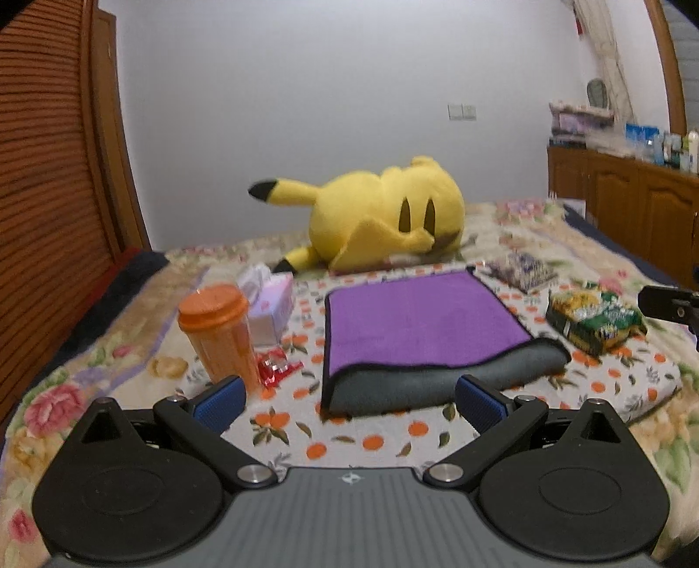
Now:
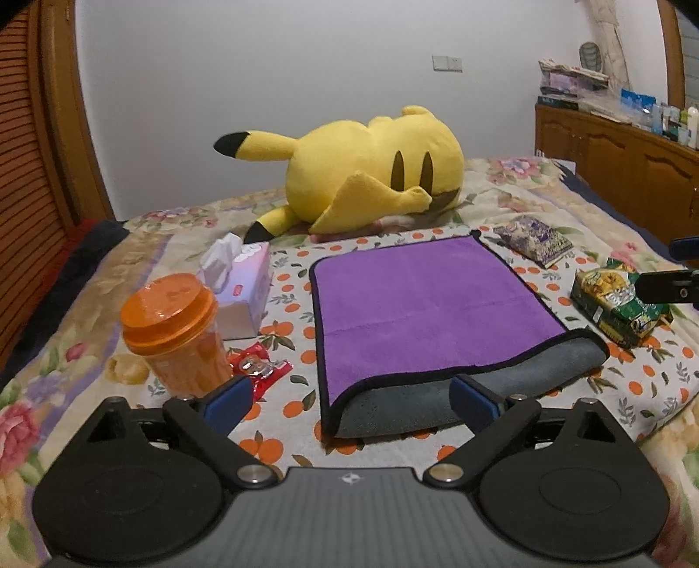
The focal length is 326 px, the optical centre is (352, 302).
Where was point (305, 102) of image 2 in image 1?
[331, 151]
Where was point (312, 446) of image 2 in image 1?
[312, 418]
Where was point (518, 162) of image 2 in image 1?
[524, 204]
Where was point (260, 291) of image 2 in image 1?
[283, 309]
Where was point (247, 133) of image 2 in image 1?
[277, 181]
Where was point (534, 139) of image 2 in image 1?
[547, 181]
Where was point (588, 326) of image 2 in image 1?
[558, 338]
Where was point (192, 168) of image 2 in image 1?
[226, 209]
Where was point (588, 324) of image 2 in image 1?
[558, 337]
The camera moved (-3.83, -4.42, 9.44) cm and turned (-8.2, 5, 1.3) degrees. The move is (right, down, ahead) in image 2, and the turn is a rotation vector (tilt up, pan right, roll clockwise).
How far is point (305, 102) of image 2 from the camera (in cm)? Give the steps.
In image 1: (331, 151)
Lens distortion: too large to triangulate
Estimated depth: about 139.9 cm
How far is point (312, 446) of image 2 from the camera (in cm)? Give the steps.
In image 1: (312, 418)
Lens distortion: too large to triangulate
Estimated depth: about 26.1 cm
